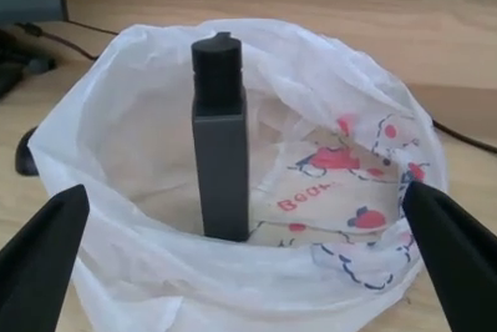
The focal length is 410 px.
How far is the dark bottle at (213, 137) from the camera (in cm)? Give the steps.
Actual size ≈ 3.3 cm
Edge pixels: (194, 139), (247, 136)
Size in the image = √((247 − 194)² + (139 − 136)²) = 53 px
Distance from the camera = focal length × actual size / size in the image = 410 × 3.3 / 53 = 25.5 cm
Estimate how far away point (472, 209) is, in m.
0.317
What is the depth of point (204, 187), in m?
0.272
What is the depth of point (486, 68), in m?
0.477
